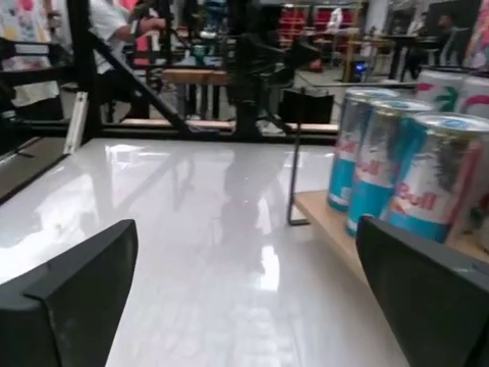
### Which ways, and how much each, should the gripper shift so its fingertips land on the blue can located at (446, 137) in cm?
right by 14.6, up by 0.7, forward by 12.1

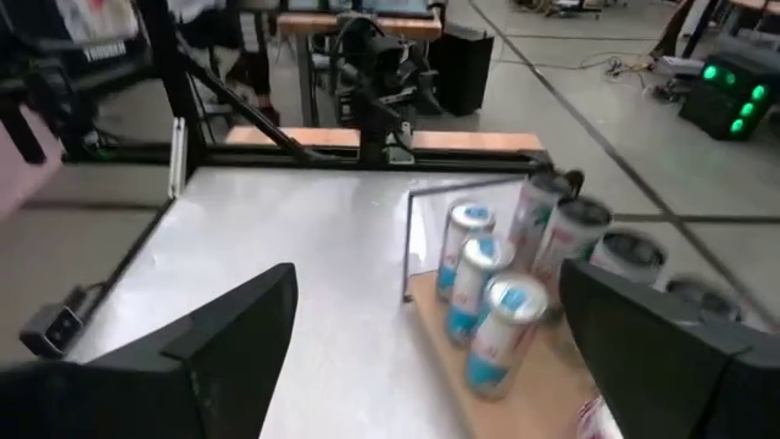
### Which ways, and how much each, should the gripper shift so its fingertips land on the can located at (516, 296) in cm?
right by 10.1, down by 12.7, forward by 20.0

